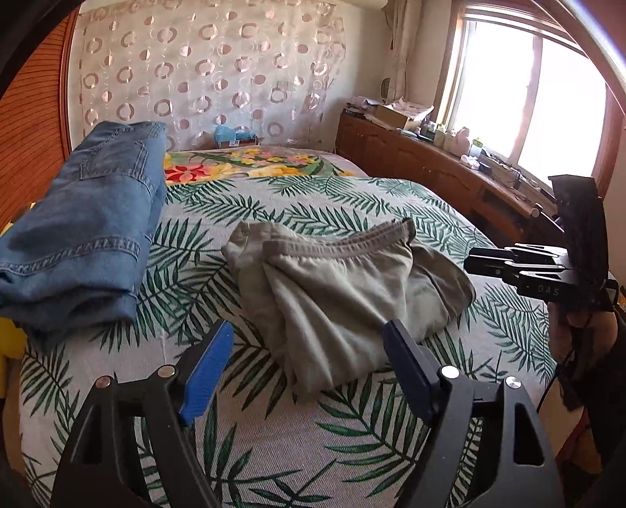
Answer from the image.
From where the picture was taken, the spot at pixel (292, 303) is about 154 millimetres away.
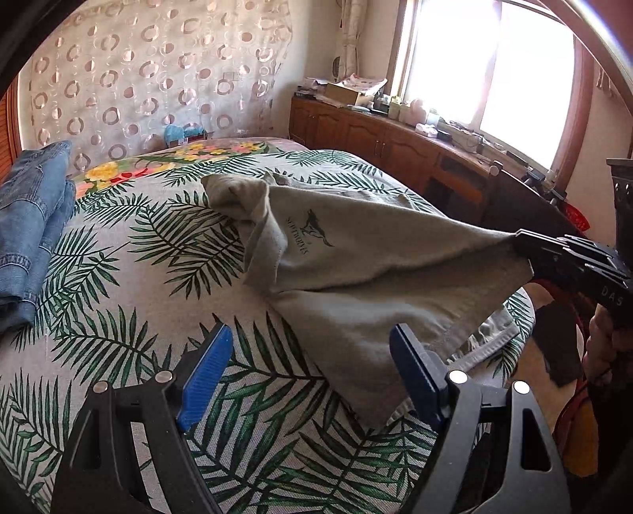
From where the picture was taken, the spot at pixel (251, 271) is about 176 millimetres away.
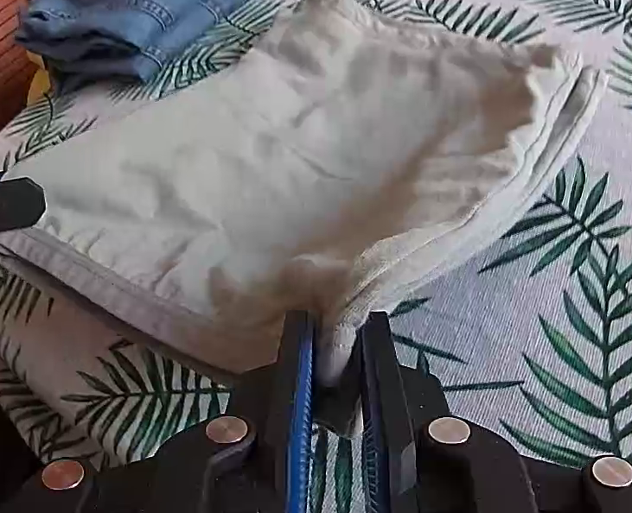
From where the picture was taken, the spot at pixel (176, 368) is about 229 millimetres away.
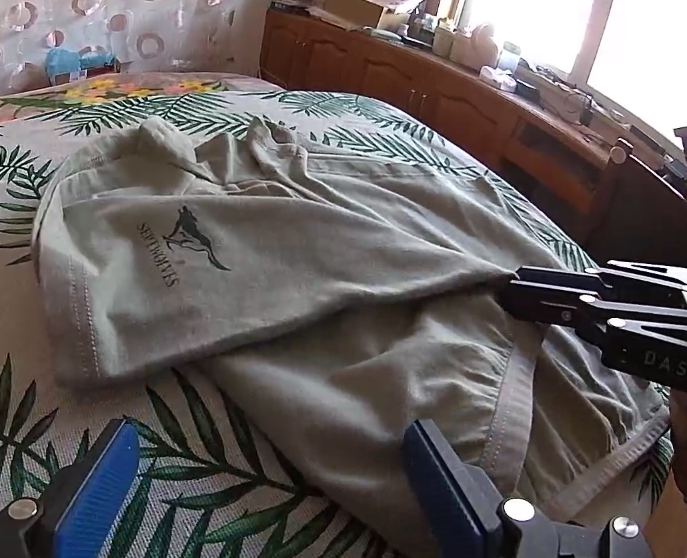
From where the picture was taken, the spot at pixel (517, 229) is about 279 millimetres away.
